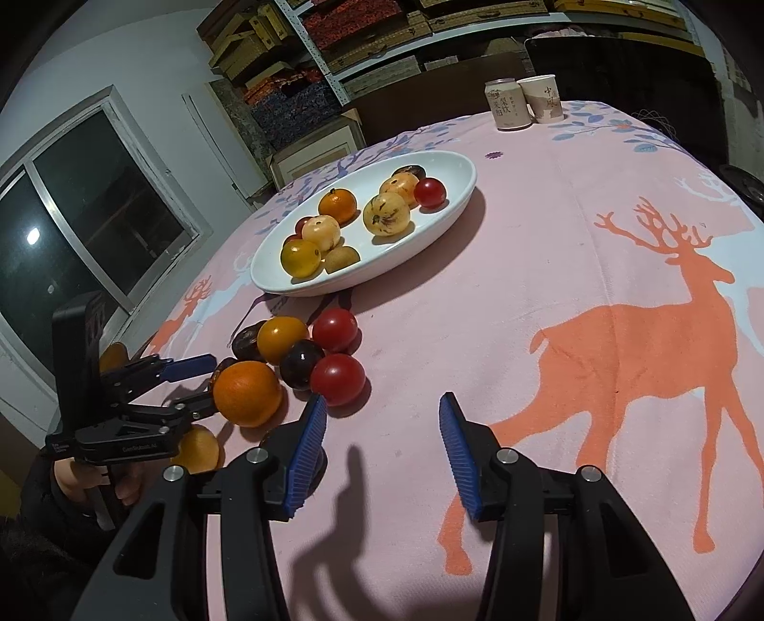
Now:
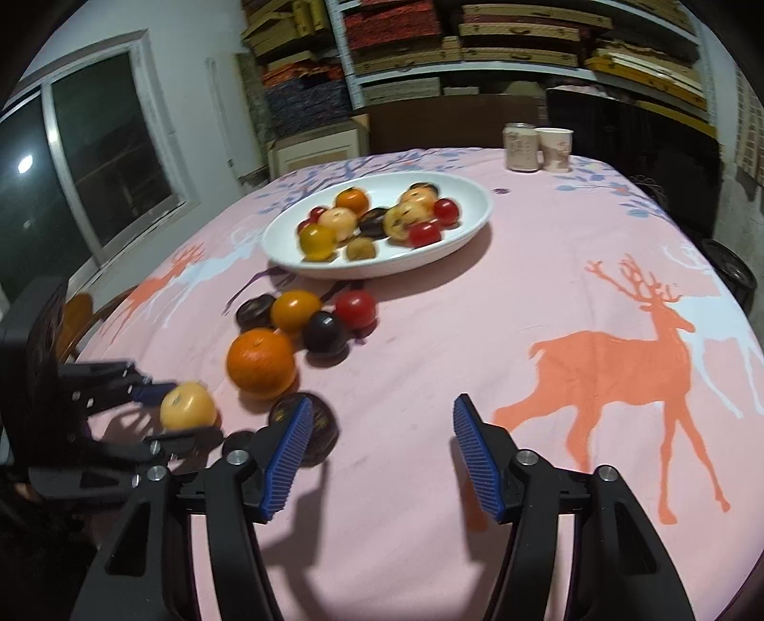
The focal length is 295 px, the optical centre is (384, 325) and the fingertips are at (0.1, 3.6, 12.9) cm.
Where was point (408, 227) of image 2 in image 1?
[389, 220]
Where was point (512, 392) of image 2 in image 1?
[509, 402]
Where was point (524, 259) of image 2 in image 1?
[522, 226]
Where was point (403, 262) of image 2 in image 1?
[385, 261]
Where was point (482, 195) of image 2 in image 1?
[465, 165]
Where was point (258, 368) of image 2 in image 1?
[248, 398]
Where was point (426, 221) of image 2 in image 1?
[408, 209]
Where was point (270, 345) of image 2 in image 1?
[257, 375]
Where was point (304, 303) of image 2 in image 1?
[285, 330]
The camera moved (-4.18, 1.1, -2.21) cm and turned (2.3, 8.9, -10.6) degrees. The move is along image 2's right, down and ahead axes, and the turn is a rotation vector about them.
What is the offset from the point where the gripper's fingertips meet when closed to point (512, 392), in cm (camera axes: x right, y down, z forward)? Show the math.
Match in image 1: (509, 402)
Lens distortion: small
With the camera's turn undone = (509, 402) rotated by (-2.3, -8.9, 10.6) degrees = (443, 428)
Disparity in x = 443 − 512 = -69 px
Pixels from centre = 443 − 384 = 59 px
Depth = (focal length × move right − pixels from centre × move ahead) ÷ disparity = (295 × (-4.18) − 59 × (-2.21)) ÷ (-69) = (-1233.1 − (-130.39)) ÷ (-69) = -1102.71 ÷ (-69) = 16.0 cm
Right of the camera ≈ 7.5 cm
Down from the camera ≈ 3.9 cm
From the fingertips = (right, down, depth) − fingertips = (7.5, 3.9, 16.0) − (0.1, 3.6, 12.9) = (7.4, 0.3, 3.1) cm
Between the fingers? no
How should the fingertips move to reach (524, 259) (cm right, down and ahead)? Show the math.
Match in image 1: (522, 226)
Lens distortion: large, but it has little effect on this depth
With the camera's turn undone = (522, 226) rotated by (-2.3, -8.9, 10.6) degrees = (482, 265)
Disparity in x = 482 − 524 = -42 px
Pixels from centre = 482 − 384 = 98 px
Depth = (focal length × move right − pixels from centre × move ahead) ÷ disparity = (295 × (-4.18) − 98 × (-2.21)) ÷ (-42) = (-1233.1 − (-216.58)) ÷ (-42) = -1016.52 ÷ (-42) = 24.2 cm
Right of the camera ≈ 12.8 cm
Down from the camera ≈ -6.0 cm
From the fingertips = (right, down, depth) − fingertips = (12.8, -6.0, 24.2) − (0.1, 3.6, 12.9) = (12.7, -9.6, 11.3) cm
Between the fingers? no
